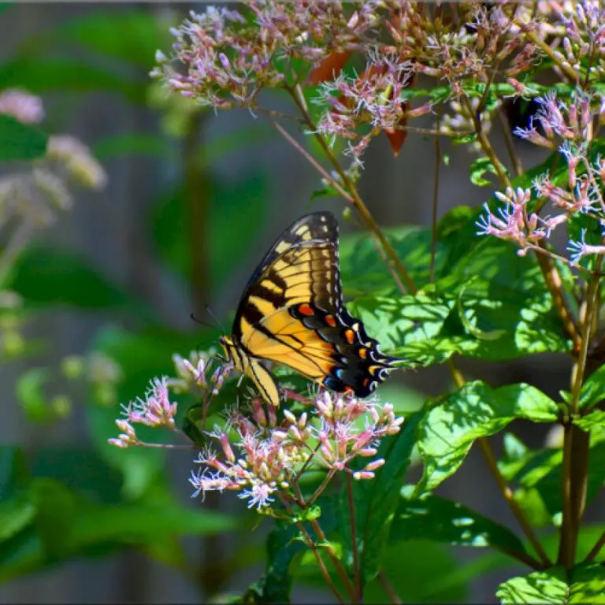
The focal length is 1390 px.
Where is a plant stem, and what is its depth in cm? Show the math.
Pixel: (413, 290)
Opposite edges: (291, 89), (547, 562)
Apparent size = √((547 - 291)² + (562 - 89)²) = 538 px
Actual size ≈ 15.5 cm
Distance = focal length × actual size / apparent size = 1390 × 15.5 / 538 = 40.0 cm
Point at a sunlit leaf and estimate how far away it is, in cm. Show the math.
Pixel: (376, 503)
Opposite edges: (350, 574), (411, 413)
Apparent size = √((411 - 350)² + (574 - 413)²) = 172 px
Actual size ≈ 5.0 cm
Distance = focal length × actual size / apparent size = 1390 × 5.0 / 172 = 40.4 cm
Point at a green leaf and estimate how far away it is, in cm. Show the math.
Pixel: (458, 333)
Opposite edges: (350, 311), (560, 328)
Apparent size = √((560 - 350)² + (328 - 311)²) = 211 px
Actual size ≈ 5.9 cm
Distance = focal length × actual size / apparent size = 1390 × 5.9 / 211 = 38.9 cm
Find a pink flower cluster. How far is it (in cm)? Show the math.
Pixel: (292, 446)
Opposite edges: (191, 476), (401, 417)
Apparent size = √((401 - 191)² + (476 - 417)²) = 218 px
Actual size ≈ 5.9 cm
Distance = focal length × actual size / apparent size = 1390 × 5.9 / 218 = 37.6 cm
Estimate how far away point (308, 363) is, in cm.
40.7
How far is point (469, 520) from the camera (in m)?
0.42
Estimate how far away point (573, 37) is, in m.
0.36
